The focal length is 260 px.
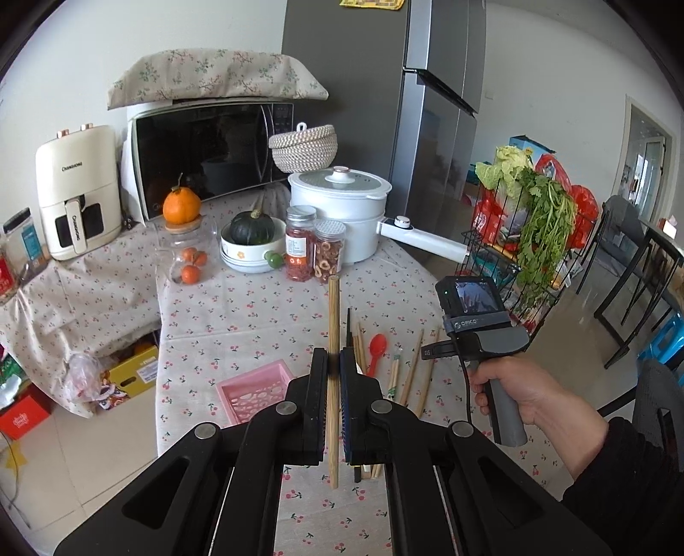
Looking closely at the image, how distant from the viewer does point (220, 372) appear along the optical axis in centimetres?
35.4

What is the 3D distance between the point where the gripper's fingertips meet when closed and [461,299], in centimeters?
22.1

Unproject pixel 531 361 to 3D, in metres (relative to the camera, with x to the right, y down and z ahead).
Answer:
(0.208, 0.076, 0.212)

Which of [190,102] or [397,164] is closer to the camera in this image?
[190,102]

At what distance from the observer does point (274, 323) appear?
0.45 meters

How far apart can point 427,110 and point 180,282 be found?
801mm

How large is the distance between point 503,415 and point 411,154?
70.4cm

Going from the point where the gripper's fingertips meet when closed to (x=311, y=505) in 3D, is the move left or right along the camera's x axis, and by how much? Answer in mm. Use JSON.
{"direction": "left", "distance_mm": 26}

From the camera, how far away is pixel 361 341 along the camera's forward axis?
1.410 feet

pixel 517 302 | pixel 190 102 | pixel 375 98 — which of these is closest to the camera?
pixel 190 102

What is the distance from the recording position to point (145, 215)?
0.47 metres

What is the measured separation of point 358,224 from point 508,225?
1.178 ft

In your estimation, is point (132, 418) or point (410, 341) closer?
point (410, 341)

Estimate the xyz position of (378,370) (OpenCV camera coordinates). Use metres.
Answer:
(0.068, 0.125, 0.385)

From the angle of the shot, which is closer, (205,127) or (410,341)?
(410,341)

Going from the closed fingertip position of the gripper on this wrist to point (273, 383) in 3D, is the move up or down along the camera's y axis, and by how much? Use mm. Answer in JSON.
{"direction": "down", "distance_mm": 69}

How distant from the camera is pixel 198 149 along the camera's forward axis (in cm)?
50.1

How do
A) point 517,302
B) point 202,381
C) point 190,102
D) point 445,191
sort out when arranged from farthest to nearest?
point 445,191 → point 517,302 → point 190,102 → point 202,381

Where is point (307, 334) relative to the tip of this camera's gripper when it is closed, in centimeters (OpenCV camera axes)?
(-4.5, 4.2, 30.5)

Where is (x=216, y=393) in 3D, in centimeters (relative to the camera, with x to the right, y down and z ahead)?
(-16.6, 14.8, 32.4)

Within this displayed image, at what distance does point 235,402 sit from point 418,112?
2.593 feet

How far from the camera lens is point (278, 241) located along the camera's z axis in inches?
20.60

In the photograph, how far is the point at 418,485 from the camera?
0.04m

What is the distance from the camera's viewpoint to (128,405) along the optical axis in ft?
1.74

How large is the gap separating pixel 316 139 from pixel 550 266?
57.2cm

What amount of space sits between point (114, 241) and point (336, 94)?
803 millimetres

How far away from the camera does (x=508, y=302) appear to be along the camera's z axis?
55.9 cm
